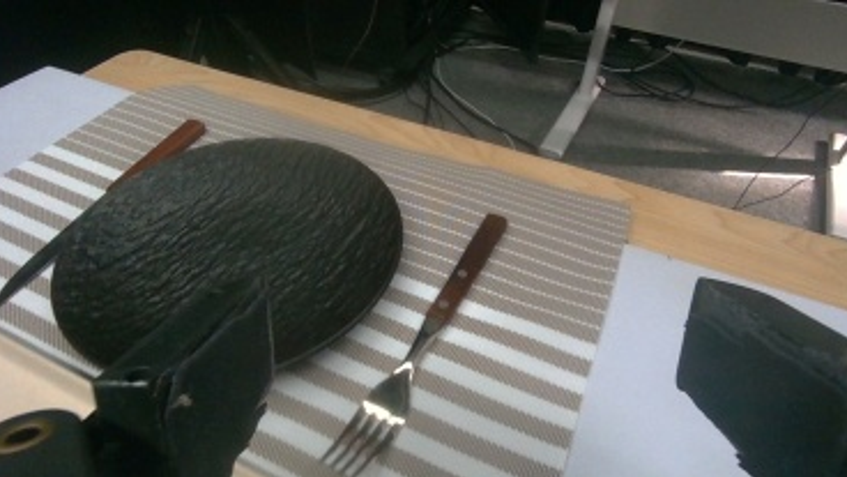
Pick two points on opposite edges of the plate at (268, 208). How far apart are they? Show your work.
Physical size ≈ 20.5 cm
Opposite edges: (65, 250), (399, 254)
Size in the image = √((399 − 65)² + (254 − 250)²) = 334 px
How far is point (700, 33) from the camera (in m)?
1.392
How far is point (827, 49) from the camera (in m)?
1.277
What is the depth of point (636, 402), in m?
0.267
